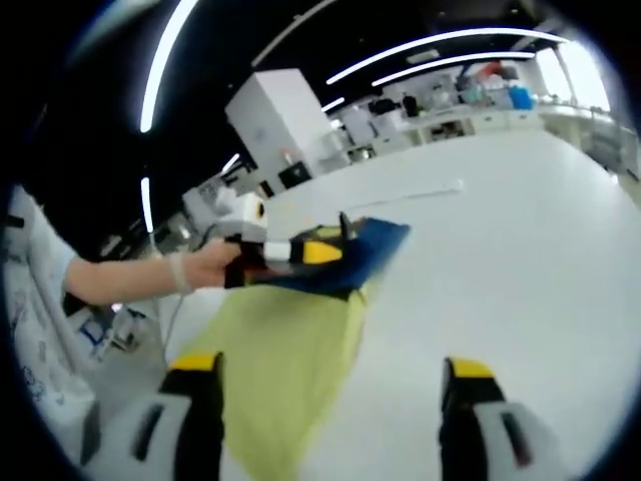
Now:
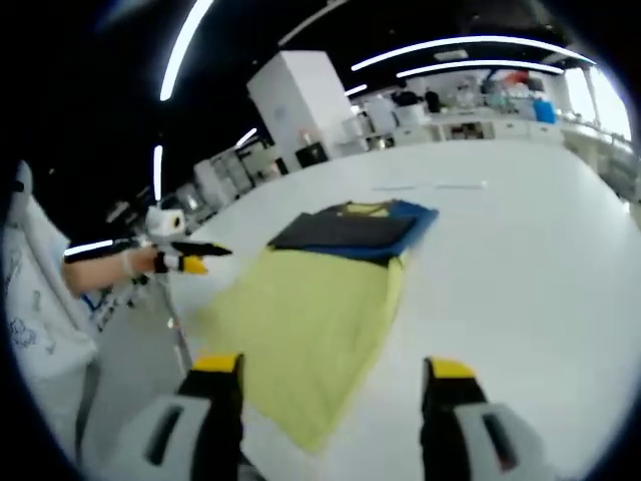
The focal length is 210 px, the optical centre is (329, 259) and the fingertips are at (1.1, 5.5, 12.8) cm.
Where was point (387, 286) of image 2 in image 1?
[346, 320]
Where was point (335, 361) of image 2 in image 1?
[298, 400]
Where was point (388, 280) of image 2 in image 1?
[348, 314]
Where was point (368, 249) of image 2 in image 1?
[332, 279]
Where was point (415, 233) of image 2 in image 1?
[383, 254]
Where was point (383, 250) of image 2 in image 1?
[346, 278]
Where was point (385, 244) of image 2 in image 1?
[349, 271]
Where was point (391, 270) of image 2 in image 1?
[351, 302]
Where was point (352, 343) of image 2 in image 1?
[313, 381]
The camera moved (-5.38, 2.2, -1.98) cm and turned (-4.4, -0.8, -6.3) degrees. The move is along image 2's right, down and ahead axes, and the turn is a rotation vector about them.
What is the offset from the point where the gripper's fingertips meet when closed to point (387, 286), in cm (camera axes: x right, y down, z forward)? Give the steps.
Same point in image 1: (346, 320)
Lens distortion: small
With the camera's turn undone = (346, 320) rotated by (4.4, 0.8, 6.3) degrees = (343, 305)
Shift in x = 343 - 387 = -44 px
Pixels from centre = 343 - 329 = 14 px
Depth = (focal length * move right - pixels from centre * move ahead) / shift = (210 * (-5.38) - 14 * (-1.98)) / (-44) = (-1129.8 - (-27.72)) / (-44) = -1102.08 / (-44) = 25.0 cm
Right of the camera = (x - centre x) * depth / focal length = (387 - 329) * 25.0 / 210 = 6.9 cm
Down from the camera = (y - centre y) * depth / focal length = (286 - 259) * 25.0 / 210 = 3.2 cm
Offset = (right, down, depth) - fingertips = (6.9, 3.2, 25.0) - (1.1, 5.5, 12.8) = (5.8, -2.3, 12.2) cm
Would closing now pinch that exact spot? no
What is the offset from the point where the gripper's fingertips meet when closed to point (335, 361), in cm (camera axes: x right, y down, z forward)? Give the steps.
Same point in image 1: (298, 400)
Lens distortion: too large to triangulate
Depth: about 19.7 cm
Right of the camera: about 0.5 cm
Down from the camera: about 10.3 cm
Offset = (right, down, depth) - fingertips = (0.5, 10.3, 19.7) - (1.1, 5.5, 12.8) = (-0.6, 4.8, 6.9) cm
Would closing now pinch that exact spot? no
